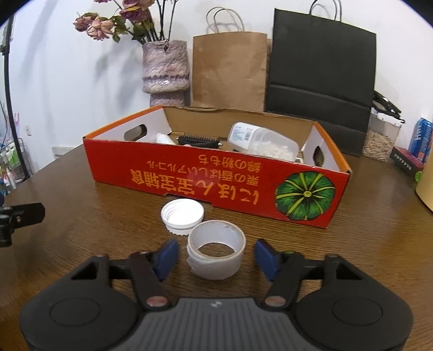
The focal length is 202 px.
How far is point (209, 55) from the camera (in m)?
0.43
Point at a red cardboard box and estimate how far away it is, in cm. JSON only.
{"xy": [216, 178], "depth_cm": 19.9}
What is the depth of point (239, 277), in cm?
15.0
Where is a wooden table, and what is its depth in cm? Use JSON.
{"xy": [108, 229], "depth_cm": 18.8}
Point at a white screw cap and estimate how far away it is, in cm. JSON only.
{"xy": [181, 215], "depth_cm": 18.8}
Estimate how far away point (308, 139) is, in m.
0.35
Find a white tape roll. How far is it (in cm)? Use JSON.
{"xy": [216, 266], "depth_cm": 12.6}
